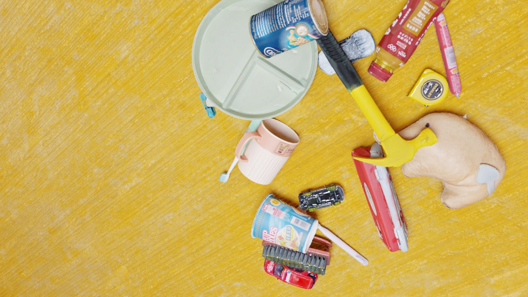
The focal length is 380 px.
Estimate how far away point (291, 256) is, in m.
0.76
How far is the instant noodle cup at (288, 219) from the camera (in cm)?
75.1
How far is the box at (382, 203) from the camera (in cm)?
70.0
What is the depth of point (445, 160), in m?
0.61
